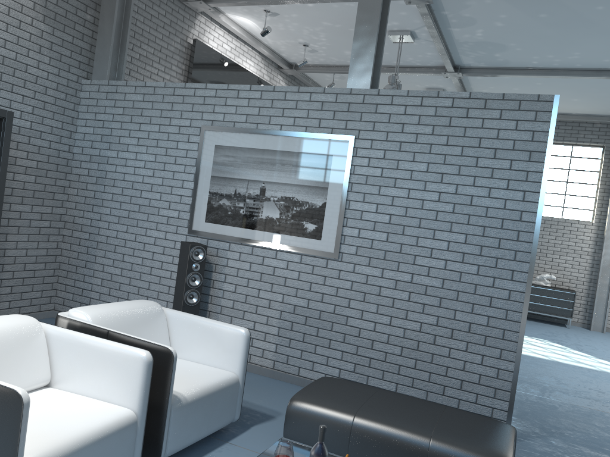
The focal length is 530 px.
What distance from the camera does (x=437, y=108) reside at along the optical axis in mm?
4036

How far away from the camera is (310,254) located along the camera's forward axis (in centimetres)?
440

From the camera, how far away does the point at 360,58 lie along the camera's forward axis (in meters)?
4.32

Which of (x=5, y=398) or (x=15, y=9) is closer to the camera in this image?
(x=5, y=398)

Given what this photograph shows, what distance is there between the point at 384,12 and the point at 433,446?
11.2ft

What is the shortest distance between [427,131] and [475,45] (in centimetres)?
379

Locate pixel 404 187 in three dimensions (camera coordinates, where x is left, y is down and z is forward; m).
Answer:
(-0.77, -0.32, 4.12)

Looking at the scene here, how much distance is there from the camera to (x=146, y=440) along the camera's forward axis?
8.95 ft

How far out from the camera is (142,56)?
245 inches

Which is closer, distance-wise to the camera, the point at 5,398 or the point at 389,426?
the point at 5,398

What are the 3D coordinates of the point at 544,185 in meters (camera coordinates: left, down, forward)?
(-1.69, -0.30, 3.73)

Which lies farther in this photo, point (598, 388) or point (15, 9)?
point (598, 388)

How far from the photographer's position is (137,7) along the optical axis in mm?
6049

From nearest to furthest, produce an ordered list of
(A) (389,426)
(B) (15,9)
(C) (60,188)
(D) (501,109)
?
(A) (389,426) < (D) (501,109) < (B) (15,9) < (C) (60,188)

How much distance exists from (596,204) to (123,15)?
899 centimetres

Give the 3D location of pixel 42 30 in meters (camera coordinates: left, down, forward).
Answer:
(2.47, -1.87, 4.98)

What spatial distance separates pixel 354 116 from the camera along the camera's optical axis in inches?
169

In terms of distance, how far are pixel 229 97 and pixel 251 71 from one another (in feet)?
13.0

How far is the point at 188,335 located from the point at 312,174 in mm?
1692

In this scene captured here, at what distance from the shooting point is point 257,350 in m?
4.58

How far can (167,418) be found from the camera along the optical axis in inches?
106

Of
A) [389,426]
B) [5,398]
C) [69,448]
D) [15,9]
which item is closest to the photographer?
[5,398]

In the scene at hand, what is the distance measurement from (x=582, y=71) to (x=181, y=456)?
7376mm
